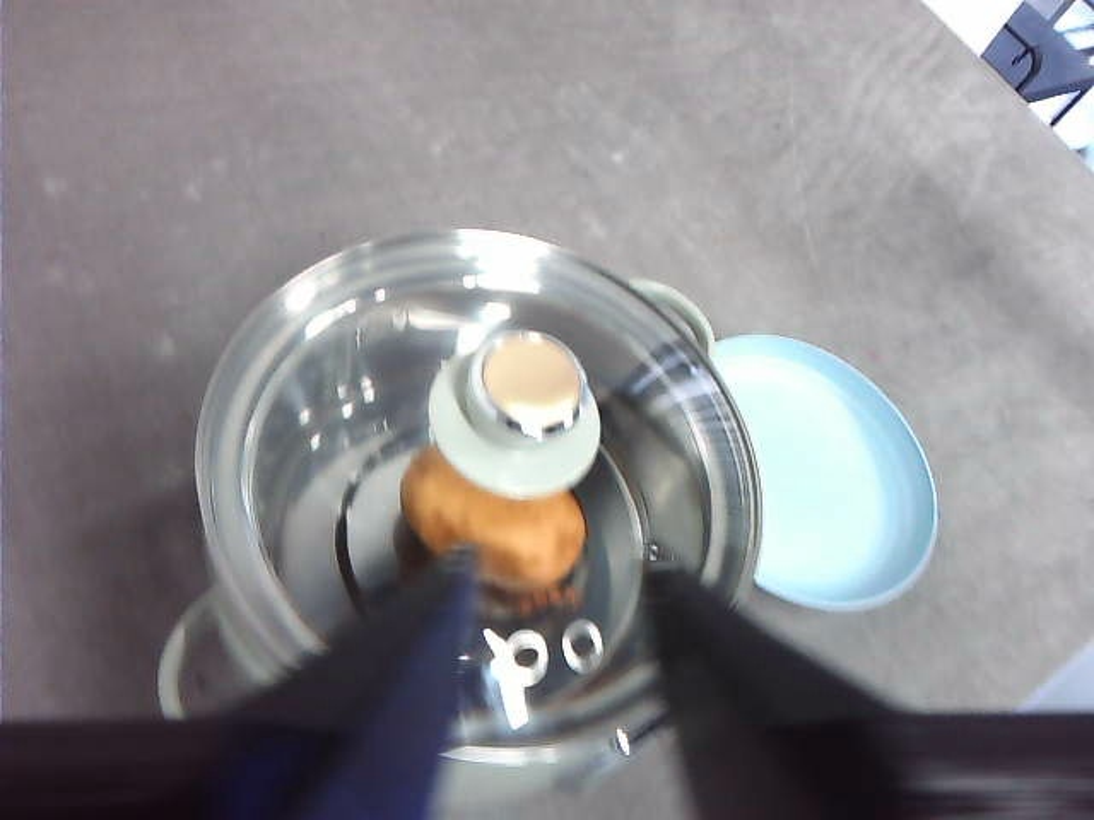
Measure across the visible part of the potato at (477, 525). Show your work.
True span: about 8.9 cm
Opposite edges: (401, 501), (580, 557)
Apparent span = sqrt((580 - 401)^2 + (557 - 501)^2) = 188 px
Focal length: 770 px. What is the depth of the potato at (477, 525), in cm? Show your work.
Depth = focal length * true span / apparent span = 770 * 8.9 / 188 = 36.5 cm
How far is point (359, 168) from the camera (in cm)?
58.2
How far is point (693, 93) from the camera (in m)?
0.74
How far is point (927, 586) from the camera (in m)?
0.53
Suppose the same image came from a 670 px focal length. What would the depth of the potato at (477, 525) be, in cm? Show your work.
Depth = focal length * true span / apparent span = 670 * 8.9 / 188 = 31.7 cm
